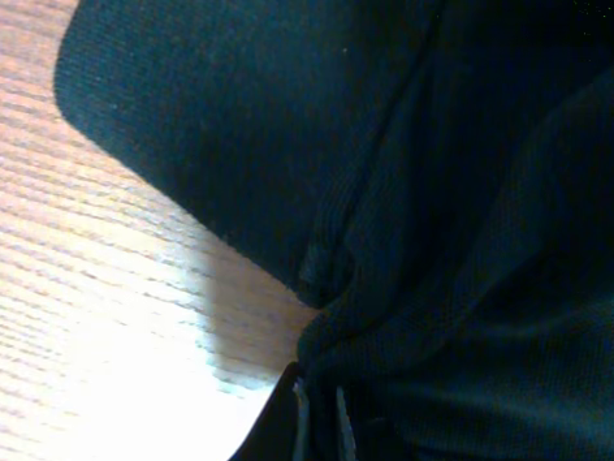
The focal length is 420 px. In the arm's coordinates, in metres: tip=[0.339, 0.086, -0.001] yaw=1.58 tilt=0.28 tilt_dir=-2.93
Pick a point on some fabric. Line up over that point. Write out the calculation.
Fabric: pixel (457, 158)
Where the gripper would land: (321, 369)
Offset right in the image ≈ 0.029 m
Offset up in the image ≈ 0.051 m
Image right, in the arm's axes = (cos(yaw), sin(yaw)) = (cos(1.58), sin(1.58)) = (-0.009, 1.000)
Image up, in the arm's axes = (-sin(yaw), cos(yaw)) = (-1.000, -0.009)
Move = offset right · image right + offset up · image up = 0.029 · (-0.009, 1.000) + 0.051 · (-1.000, -0.009) = (-0.051, 0.029) m
Target = tip + move = (0.339, 0.086) + (-0.051, 0.029) = (0.288, 0.115) m
Distance to move = √((-0.051)² + 0.029²) = 0.059 m
Lined up already (within 0.02 m)? 0.059 ≥ 0.02, so no
